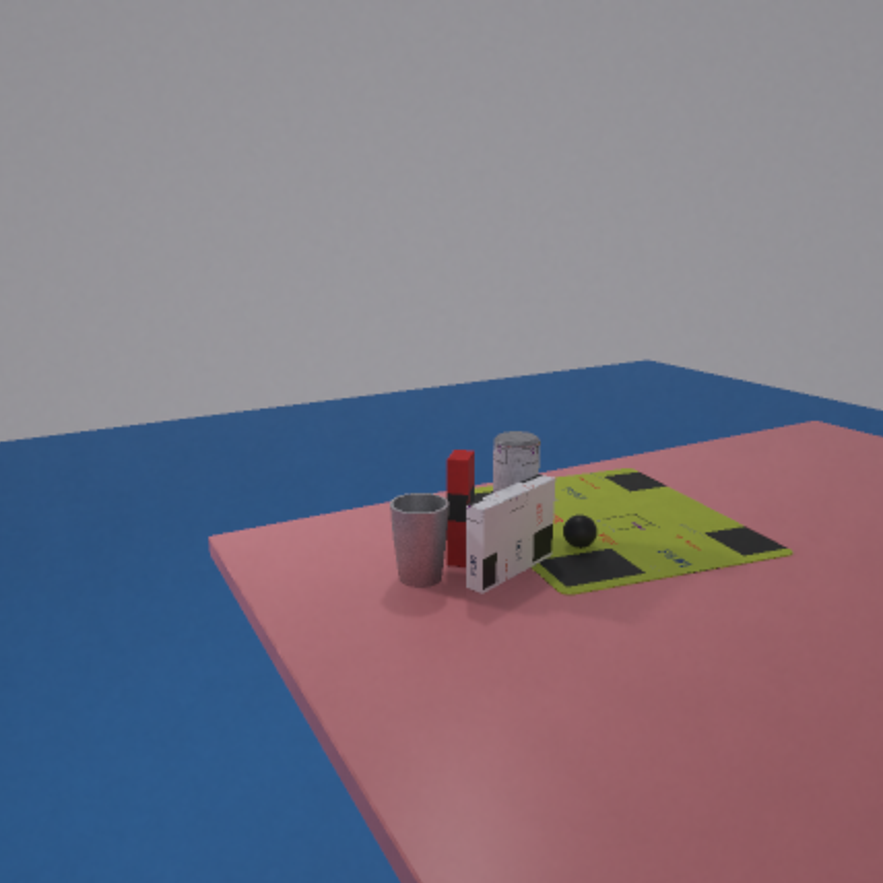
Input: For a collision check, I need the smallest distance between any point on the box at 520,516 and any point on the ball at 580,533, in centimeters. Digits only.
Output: 2.5
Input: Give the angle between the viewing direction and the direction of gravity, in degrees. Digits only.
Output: 74
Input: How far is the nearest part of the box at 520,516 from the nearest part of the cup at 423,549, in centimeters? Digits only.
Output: 2.5
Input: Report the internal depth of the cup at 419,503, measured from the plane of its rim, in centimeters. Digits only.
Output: 8.7
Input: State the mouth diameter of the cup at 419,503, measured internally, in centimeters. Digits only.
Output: 5.8
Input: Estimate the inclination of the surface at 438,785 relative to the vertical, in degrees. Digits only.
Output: 90
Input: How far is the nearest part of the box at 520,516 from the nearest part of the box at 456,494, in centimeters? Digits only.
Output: 3.2
